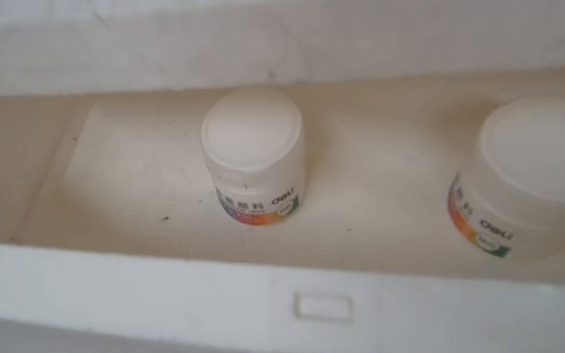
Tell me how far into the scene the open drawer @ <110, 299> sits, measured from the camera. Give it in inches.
About 2.9 in
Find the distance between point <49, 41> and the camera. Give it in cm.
About 8.5 cm
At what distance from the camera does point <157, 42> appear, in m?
About 0.084 m
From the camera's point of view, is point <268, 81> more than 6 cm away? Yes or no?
Yes
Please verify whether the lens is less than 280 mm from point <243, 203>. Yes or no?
Yes
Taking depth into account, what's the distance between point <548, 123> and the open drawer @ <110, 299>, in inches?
About 4.8 in
